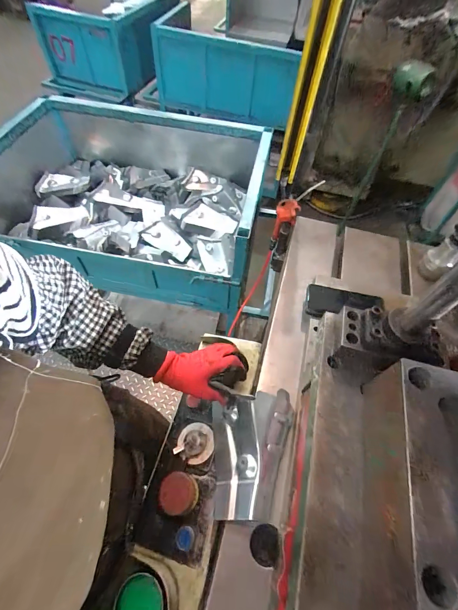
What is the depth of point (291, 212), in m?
0.86
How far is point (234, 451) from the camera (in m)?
0.46
